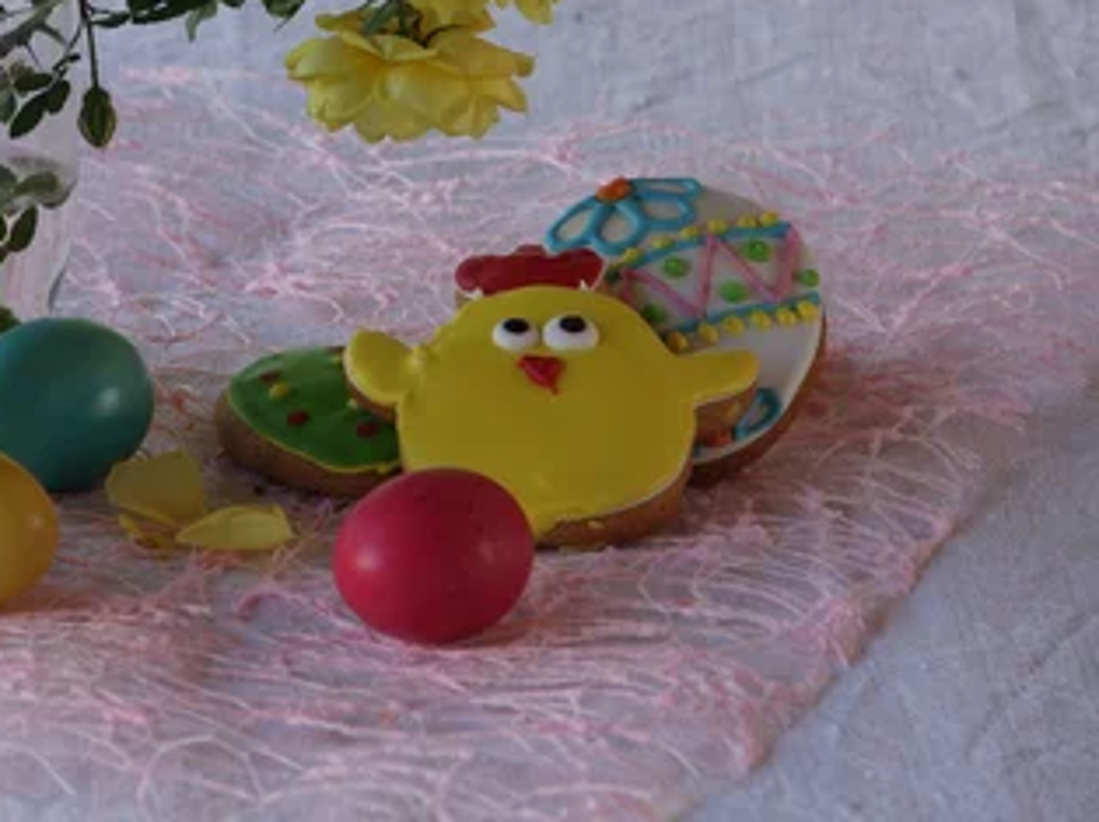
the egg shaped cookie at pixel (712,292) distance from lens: 1209 millimeters.
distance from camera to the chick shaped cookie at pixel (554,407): 1144 millimeters.
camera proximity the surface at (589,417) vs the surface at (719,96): The surface at (589,417).
